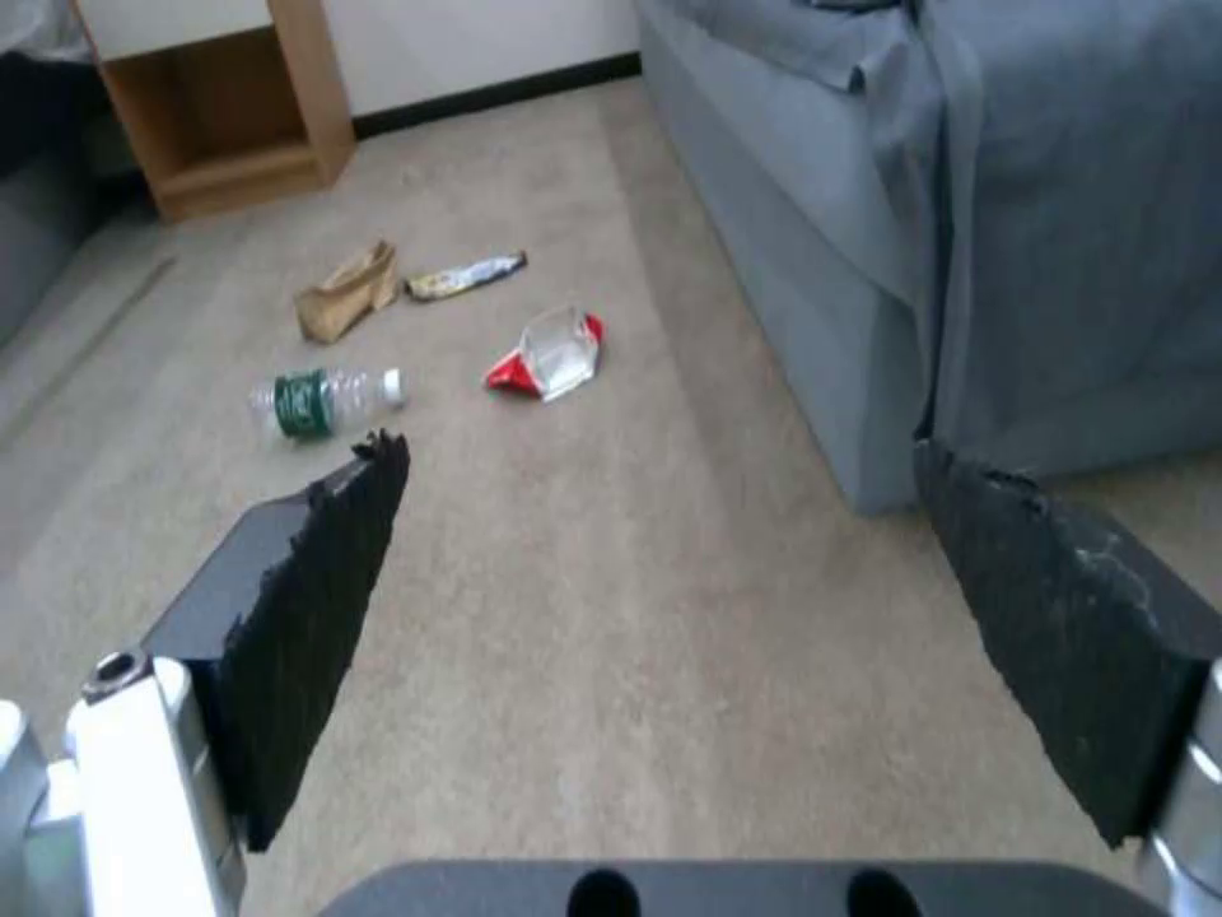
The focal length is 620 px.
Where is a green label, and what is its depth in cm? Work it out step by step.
Pixel: (299, 392)
Edges: (275, 407), (323, 403)
Apparent size = √((323 − 275)² + (407 − 403)²) = 48 px
Physical size ≈ 5.5 cm
Distance from the camera = focal length × physical size ÷ apparent size = 620 × 5.5 ÷ 48 = 71.0 cm
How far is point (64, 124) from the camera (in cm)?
131.5
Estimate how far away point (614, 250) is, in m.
1.023
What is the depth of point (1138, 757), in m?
0.075
